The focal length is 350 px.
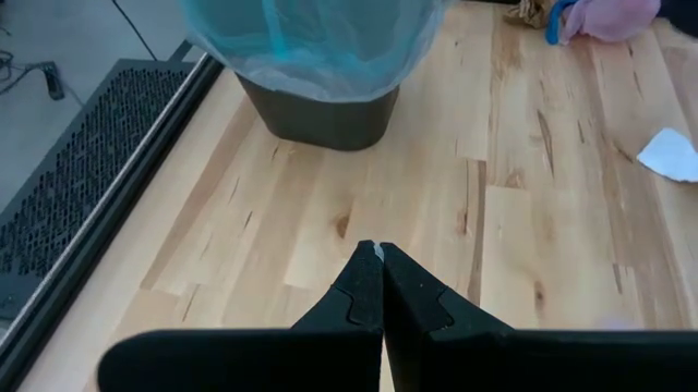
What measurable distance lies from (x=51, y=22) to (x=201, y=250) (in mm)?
2707

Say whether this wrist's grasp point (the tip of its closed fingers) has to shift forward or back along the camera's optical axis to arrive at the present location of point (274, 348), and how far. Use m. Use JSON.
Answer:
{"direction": "back", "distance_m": 0.075}

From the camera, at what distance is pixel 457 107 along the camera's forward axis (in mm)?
443

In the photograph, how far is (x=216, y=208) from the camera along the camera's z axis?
0.372 m

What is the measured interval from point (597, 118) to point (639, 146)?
56 millimetres

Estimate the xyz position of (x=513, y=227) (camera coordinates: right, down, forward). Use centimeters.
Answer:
(15.9, 2.7, 34.9)

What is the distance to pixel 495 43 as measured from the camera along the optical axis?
1.674ft

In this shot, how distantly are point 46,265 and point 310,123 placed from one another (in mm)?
516

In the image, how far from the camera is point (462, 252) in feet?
1.101

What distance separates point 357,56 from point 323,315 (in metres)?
0.240

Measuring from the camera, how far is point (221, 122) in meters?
0.442

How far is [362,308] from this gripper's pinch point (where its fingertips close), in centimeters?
4.5

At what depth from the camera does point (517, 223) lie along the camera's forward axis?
0.350m

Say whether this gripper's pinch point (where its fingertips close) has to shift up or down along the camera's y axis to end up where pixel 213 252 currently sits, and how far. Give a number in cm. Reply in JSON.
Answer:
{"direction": "down", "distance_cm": 3.2}

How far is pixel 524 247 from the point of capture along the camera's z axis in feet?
1.102

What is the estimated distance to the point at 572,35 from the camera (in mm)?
491

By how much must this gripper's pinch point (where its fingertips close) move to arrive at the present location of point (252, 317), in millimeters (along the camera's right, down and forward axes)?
(-97, 84, 200)

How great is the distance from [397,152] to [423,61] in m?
0.172

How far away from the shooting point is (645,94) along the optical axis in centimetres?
44.7

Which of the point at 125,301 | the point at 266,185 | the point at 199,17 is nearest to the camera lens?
the point at 199,17

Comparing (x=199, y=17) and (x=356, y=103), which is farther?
(x=356, y=103)

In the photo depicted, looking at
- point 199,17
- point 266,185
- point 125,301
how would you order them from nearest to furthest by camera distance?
1. point 199,17
2. point 125,301
3. point 266,185

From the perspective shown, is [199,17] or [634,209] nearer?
[199,17]

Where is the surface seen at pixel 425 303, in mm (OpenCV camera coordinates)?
(14, 20, 68)

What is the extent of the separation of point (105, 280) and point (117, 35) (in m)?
2.310

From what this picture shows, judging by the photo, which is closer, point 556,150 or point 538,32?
point 556,150

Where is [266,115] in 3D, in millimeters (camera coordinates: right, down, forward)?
(-94, -93, 391)
